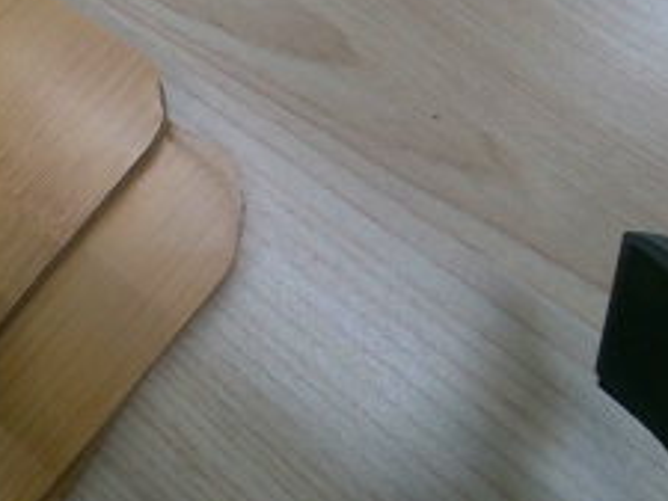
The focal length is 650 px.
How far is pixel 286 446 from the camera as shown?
0.104 m

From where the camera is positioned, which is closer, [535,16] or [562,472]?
[562,472]

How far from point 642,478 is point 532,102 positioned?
0.067 metres

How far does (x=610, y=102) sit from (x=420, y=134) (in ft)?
0.123

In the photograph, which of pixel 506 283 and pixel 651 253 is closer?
pixel 651 253

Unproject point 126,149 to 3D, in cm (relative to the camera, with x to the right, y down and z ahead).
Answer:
(-3.5, -1.7, 10.4)

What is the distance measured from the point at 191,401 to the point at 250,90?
0.058 metres

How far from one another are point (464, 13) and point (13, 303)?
101 millimetres

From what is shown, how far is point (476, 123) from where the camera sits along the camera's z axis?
12.5 centimetres

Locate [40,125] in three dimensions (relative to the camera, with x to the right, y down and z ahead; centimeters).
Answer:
(-5.0, -2.1, 10.3)

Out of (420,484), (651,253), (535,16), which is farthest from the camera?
(535,16)

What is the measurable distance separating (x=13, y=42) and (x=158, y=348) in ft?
0.201

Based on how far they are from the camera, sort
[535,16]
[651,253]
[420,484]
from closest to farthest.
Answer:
[651,253] < [420,484] < [535,16]

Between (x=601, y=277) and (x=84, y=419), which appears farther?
(x=601, y=277)

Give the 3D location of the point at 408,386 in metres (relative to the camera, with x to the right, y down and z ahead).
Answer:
(0.011, 0.022, 0.109)

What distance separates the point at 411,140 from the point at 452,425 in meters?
0.050

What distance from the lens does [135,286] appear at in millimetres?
99

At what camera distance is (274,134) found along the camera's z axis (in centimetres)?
11.8

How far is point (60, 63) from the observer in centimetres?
10.7

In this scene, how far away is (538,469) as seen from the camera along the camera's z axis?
0.109 metres

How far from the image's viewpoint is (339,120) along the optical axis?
121 millimetres

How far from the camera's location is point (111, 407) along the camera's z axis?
94 mm

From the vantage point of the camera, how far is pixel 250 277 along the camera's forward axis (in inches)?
4.34
